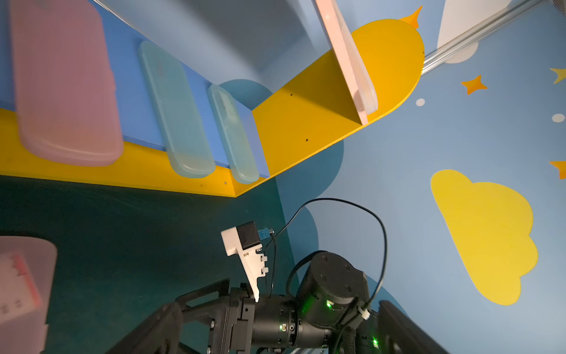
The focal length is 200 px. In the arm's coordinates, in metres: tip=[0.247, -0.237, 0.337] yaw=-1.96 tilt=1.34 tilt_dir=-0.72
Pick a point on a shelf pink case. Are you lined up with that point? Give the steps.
Shelf pink case: at (69, 129)
Going straight down, the gripper lands at: (60, 345)
Offset right in the picture ~ -0.114 m (measured in the arm's xy plane; from this camera angle, the point appears right of the landing spot)
Offset up in the picture ~ 0.143 m
Picture right, in the arm's axes = (cos(yaw), sin(yaw)) = (cos(-1.96), sin(-1.96)) = (-0.379, -0.925)
Picture up, in the arm's axes = (-sin(yaw), cos(yaw)) = (0.925, -0.379)
Move = offset right * picture right + offset up * picture up = -0.114 * (-0.379, -0.925) + 0.143 * (0.925, -0.379) = (0.175, 0.051) m
New position = tip + move = (0.247, -0.237) + (0.175, 0.051) = (0.422, -0.186) m
Distance to move = sqrt(0.175**2 + 0.051**2) = 0.182 m
Lined up (within 0.02 m)? 0.182 >= 0.02, so no
